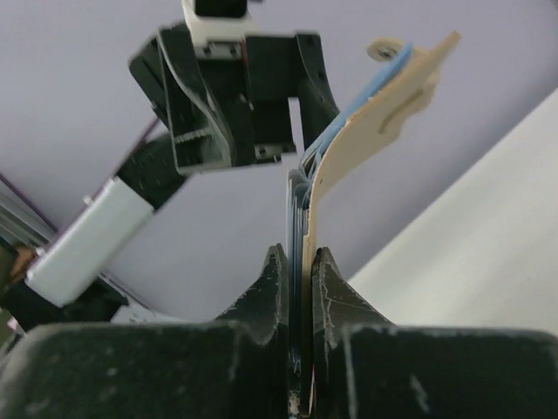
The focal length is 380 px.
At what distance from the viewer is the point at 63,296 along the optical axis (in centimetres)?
44.0

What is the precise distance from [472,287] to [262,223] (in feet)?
1.372

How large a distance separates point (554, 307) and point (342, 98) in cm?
48.8

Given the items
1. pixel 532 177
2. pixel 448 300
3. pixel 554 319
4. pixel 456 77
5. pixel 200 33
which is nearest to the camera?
pixel 200 33

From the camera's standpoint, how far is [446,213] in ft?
2.195

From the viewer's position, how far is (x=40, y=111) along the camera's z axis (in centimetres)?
70.7

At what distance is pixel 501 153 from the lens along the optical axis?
664mm

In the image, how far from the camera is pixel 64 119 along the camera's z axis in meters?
0.711

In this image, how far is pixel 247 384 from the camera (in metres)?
0.041

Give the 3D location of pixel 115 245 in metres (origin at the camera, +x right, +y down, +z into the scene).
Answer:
(-0.175, 0.039, 0.418)

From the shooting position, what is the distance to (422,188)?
76.1 centimetres

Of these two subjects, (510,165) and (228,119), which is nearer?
(228,119)

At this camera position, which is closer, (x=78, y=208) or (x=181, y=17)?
(x=181, y=17)

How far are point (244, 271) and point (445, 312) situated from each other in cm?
43.1

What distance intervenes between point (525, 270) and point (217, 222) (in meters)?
0.547

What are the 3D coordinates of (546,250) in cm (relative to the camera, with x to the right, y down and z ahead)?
(33.4, 5.2, 44.4)

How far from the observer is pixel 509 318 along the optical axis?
0.421m
